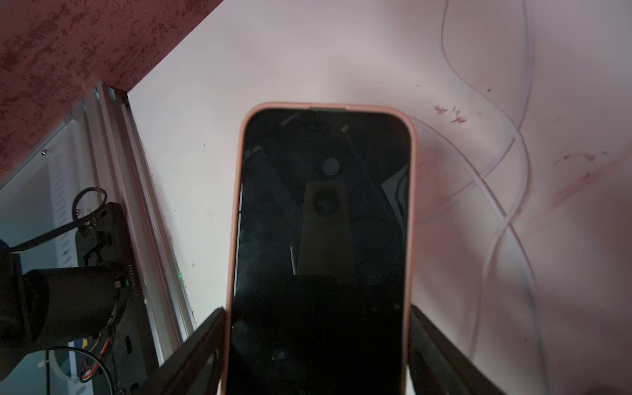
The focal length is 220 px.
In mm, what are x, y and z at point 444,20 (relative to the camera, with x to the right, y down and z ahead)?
(114, -137, 189)

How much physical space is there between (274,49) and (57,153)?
1.233 ft

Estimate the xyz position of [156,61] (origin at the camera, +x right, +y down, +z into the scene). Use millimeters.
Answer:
(-252, -200, 359)

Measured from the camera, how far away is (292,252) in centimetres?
8.9

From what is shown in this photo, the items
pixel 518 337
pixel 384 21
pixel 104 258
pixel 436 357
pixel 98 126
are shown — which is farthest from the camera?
pixel 98 126

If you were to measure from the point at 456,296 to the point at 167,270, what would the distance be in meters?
0.260

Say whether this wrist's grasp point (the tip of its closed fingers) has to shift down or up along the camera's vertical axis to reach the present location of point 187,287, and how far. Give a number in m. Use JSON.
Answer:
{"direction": "down", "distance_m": 0.035}

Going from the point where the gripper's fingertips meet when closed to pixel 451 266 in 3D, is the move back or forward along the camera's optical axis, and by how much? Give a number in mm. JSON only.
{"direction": "forward", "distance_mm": 56}

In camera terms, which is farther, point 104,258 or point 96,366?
point 104,258

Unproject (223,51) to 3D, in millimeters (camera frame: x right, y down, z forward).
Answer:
(-108, -162, 271)

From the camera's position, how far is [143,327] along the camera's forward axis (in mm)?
216

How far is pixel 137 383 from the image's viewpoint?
7.99 inches

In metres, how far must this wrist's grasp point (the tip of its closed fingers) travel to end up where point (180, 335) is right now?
0.186

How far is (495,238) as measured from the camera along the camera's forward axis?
147 mm

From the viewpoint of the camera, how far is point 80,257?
0.843 feet

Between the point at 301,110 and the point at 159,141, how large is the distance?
26.2 cm

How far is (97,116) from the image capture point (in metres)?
0.324

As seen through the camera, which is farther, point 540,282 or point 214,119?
point 214,119

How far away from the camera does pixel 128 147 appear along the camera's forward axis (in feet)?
0.964

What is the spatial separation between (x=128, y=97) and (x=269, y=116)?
1.236 feet

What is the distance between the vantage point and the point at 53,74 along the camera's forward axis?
315 millimetres

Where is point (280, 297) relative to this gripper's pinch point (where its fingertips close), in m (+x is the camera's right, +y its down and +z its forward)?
(-0.013, -0.012, -0.007)

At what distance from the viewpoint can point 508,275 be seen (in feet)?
0.461

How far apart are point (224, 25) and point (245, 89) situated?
0.336 feet

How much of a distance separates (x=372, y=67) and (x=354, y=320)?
195mm

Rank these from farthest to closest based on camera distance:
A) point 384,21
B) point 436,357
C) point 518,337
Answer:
point 384,21 > point 518,337 > point 436,357

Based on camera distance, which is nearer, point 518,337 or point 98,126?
point 518,337
